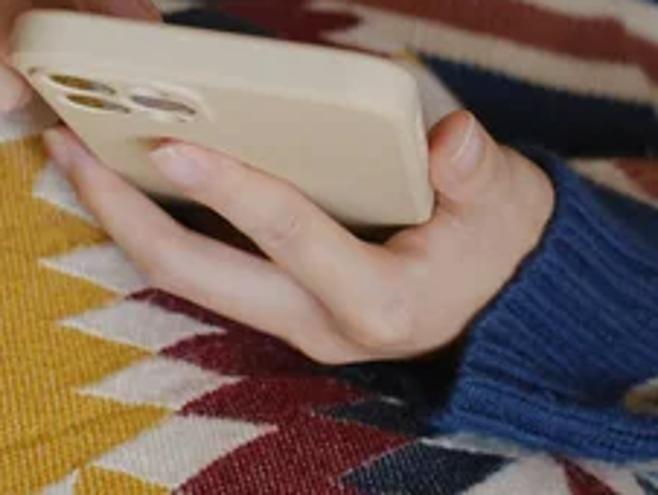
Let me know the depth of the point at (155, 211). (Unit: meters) Around 0.893 m.
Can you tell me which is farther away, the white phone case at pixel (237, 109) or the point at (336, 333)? It would be the point at (336, 333).
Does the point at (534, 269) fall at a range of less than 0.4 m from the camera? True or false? False.
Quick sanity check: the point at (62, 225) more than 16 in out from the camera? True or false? True.
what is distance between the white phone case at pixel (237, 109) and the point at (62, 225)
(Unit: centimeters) It comes to 16.4 cm.
